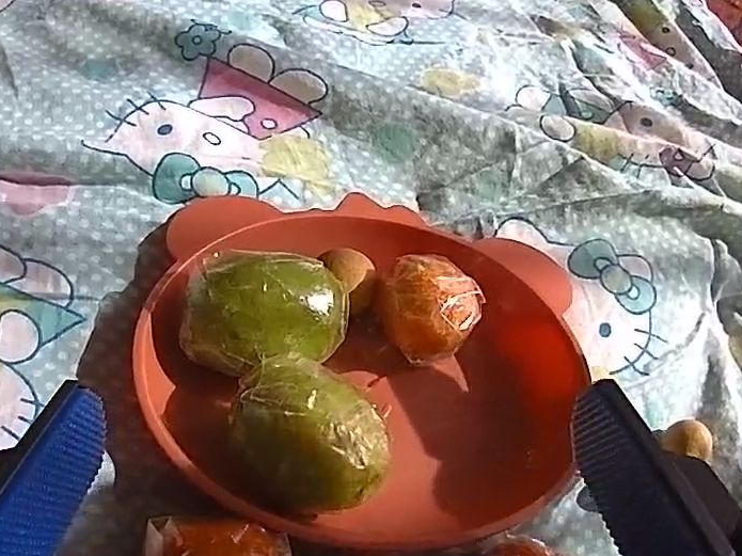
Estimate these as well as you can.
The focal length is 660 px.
Let me know the depth of the green fruit at (309, 437). [centimeters]
Answer: 17.5
need width of the green fruit at (309, 437)
[centimeters]
Answer: 4.5
What's the camera's distance to the orange plate? [centimeters]
Answer: 22.7
